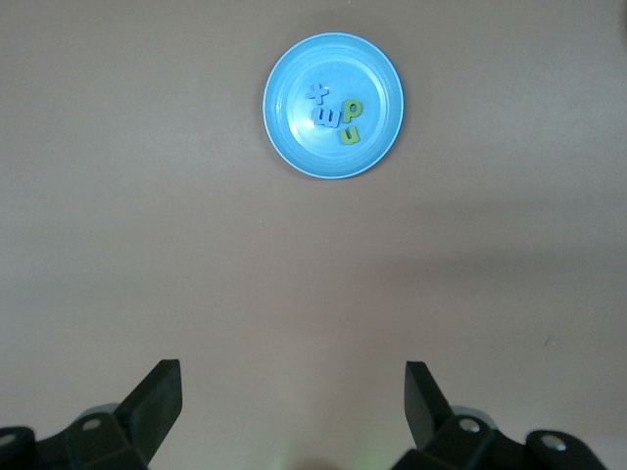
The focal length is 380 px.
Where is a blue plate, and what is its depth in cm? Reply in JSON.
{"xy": [334, 92], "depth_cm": 54.9}
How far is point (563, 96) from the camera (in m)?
0.535
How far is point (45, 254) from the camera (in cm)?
63.4
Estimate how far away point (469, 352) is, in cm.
61.6
